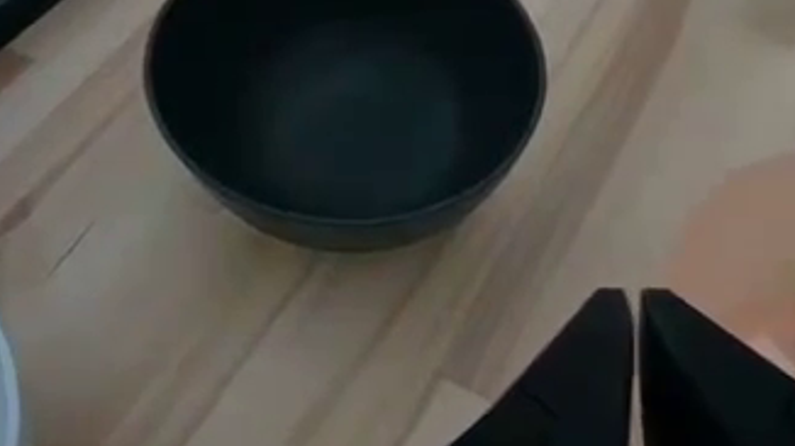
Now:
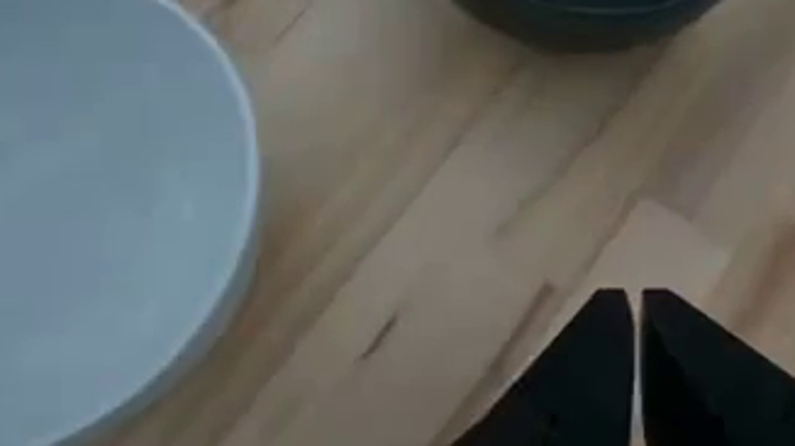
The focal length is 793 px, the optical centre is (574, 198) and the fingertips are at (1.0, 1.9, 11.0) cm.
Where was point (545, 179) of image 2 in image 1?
[343, 372]
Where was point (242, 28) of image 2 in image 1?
[16, 259]
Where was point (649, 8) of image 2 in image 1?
[429, 209]
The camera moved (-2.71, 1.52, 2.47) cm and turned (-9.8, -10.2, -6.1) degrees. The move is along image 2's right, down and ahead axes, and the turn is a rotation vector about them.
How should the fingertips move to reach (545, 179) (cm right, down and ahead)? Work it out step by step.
Match in image 1: (343, 372)
Lens distortion: small
Without the rotation = (343, 372) rotated by (9.8, 10.2, 6.1) degrees = (484, 213)
Disparity in x = 484 - 545 = -61 px
Pixels from centre = 484 - 574 = -90 px
Depth = (focal length * move right - pixels from centre * move ahead) / disparity = (793 * (-2.71) - (-90) * 2.47) / (-61) = (-2149.03 - (-222.3)) / (-61) = -1926.73 / (-61) = 31.6 cm
Right of the camera = (x - centre x) * depth / focal length = (545 - 574) * 31.6 / 793 = -1.2 cm
Down from the camera = (y - centre y) * depth / focal length = (179 - 198) * 31.6 / 793 = -0.8 cm
Offset = (right, down, depth) - fingertips = (-1.2, -0.8, 31.6) - (1.0, 1.9, 11.0) = (-2.2, -2.7, 20.6) cm
Would closing now pinch that exact spot? no
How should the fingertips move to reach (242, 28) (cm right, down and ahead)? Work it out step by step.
Match in image 1: (16, 259)
Lens distortion: small
Without the rotation = (16, 259) rotated by (9.8, 10.2, 6.1) degrees = (206, 76)
Disparity in y = 76 - 28 = 48 px
Pixels from centre = 76 - 198 = -122 px
Depth = (focal length * move down - pixels from centre * move ahead) / disparity = (793 * 1.52 - (-122) * 2.47) / 48 = (1205.36 - (-301.34)) / 48 = 1506.7 / 48 = 31.4 cm
Right of the camera = (x - centre x) * depth / focal length = (242 - 574) * 31.4 / 793 = -13.1 cm
Down from the camera = (y - centre y) * depth / focal length = (28 - 198) * 31.4 / 793 = -6.7 cm
Offset = (right, down, depth) - fingertips = (-13.1, -6.7, 31.4) - (1.0, 1.9, 11.0) = (-14.1, -8.6, 20.4) cm
Would closing now pinch that exact spot? no
